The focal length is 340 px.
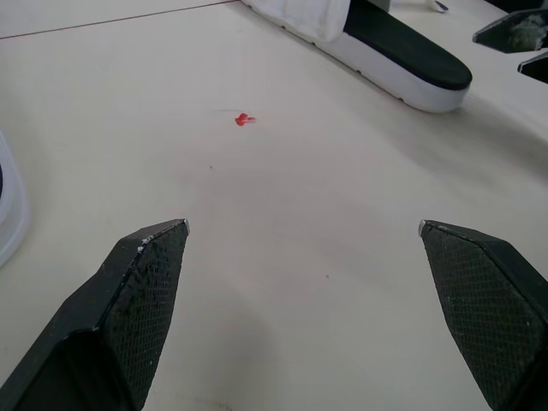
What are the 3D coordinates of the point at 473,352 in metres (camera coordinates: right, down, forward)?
(0.044, 0.033, 0.074)

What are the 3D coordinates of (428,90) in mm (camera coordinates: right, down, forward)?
(121, -90, 265)

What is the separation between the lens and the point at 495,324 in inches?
2.60

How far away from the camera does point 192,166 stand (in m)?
0.183

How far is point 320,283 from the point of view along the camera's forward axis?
153mm

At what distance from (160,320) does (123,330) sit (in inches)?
0.67

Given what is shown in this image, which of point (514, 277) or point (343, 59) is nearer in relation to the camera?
point (514, 277)

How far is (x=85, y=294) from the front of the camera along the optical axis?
6.1 cm

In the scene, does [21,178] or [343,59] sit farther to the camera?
[343,59]

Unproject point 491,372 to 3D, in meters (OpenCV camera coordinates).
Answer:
(0.043, 0.034, 0.067)

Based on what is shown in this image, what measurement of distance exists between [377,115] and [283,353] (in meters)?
0.200

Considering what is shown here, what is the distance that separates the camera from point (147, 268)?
72 mm

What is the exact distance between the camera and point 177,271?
9.2cm

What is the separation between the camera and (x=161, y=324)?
3.09 inches

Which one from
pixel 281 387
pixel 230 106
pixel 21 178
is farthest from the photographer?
pixel 230 106

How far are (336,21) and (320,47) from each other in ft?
0.093

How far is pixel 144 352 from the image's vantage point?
0.227ft

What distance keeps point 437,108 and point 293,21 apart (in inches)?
5.65

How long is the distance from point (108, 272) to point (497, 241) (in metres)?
0.082

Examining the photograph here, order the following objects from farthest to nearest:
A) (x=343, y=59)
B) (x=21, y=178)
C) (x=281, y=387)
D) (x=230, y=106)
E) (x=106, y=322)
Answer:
(x=343, y=59) → (x=230, y=106) → (x=21, y=178) → (x=281, y=387) → (x=106, y=322)

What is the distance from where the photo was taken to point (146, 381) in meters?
0.070

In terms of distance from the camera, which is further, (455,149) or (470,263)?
(455,149)

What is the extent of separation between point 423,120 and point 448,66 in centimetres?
5.6
